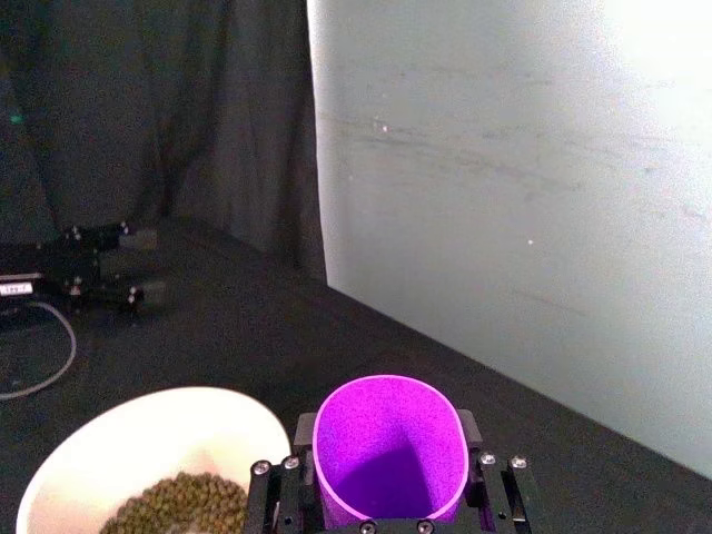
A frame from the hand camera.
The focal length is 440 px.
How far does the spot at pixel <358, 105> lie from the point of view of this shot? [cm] 86.2 centimetres.
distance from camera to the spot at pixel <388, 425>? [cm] 16.3 centimetres.
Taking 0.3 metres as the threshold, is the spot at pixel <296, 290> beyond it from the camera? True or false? True.
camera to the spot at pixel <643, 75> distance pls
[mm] 529 millimetres.
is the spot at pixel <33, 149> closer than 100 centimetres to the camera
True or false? True.
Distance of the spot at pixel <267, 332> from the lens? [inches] 19.8 inches.
